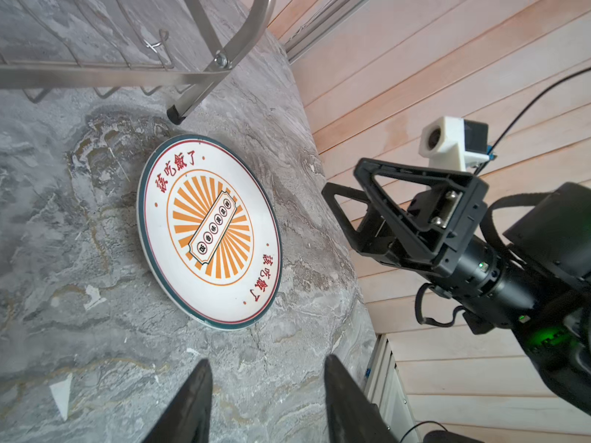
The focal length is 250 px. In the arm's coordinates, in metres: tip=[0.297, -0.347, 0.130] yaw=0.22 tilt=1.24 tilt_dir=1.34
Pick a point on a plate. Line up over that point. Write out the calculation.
Plate: at (209, 234)
Where the gripper would land: (127, 376)
Error right in the picture ≈ 0.041 m
Error up in the picture ≈ 0.112 m
Picture right, in the arm's axes = (cos(yaw), sin(yaw)) = (cos(0.22), sin(0.22)) = (0.976, 0.218)
Picture up, in the arm's axes = (-sin(yaw), cos(yaw)) = (-0.218, 0.976)
Move = error right × picture right + error up × picture up = 0.041 × (0.976, 0.218) + 0.112 × (-0.218, 0.976) = (0.016, 0.118) m
Target = tip + move = (0.297, -0.347) + (0.016, 0.118) = (0.313, -0.229) m
Length of the move = √(0.016² + 0.118²) = 0.119 m
Already lined up (within 0.02 m)? 0.119 ≥ 0.02, so no
